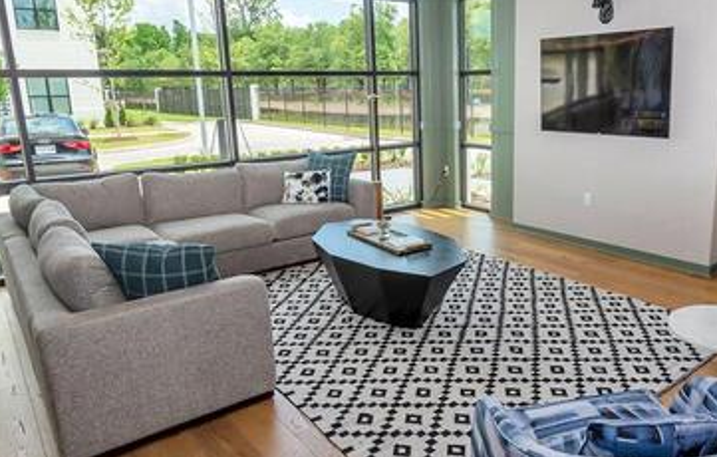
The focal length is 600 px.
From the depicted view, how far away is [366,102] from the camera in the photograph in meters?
6.91

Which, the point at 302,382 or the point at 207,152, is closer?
the point at 302,382

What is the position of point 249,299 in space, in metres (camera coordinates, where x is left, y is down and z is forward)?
(0.49, 0.34, 2.93)

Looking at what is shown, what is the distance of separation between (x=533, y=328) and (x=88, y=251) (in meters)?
2.49

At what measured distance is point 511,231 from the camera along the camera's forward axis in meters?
6.20

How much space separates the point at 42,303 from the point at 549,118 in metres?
4.45

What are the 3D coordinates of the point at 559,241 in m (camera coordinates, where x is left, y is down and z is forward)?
(-2.01, 0.13, 5.70)

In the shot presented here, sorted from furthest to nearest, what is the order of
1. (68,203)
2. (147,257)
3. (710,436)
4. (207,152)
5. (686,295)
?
(207,152) → (68,203) → (686,295) → (147,257) → (710,436)

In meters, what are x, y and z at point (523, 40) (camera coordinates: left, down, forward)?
(-1.65, -1.85, 5.77)

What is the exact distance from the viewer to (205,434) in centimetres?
285

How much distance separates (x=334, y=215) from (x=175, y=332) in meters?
2.78

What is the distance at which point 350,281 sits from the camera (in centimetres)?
395

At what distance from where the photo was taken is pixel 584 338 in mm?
3467

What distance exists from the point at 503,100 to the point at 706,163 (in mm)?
2388

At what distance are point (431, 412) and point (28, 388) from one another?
2.15 m

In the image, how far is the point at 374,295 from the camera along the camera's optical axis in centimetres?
382

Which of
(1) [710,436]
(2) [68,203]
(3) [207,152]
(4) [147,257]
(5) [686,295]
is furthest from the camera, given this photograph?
(3) [207,152]

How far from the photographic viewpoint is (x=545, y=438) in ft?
5.43

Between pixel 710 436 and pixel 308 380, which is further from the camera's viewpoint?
pixel 308 380

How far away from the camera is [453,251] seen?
3.88m

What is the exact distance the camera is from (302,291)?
4.64 metres

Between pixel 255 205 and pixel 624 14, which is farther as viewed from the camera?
pixel 255 205

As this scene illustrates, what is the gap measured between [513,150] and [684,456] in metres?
5.05
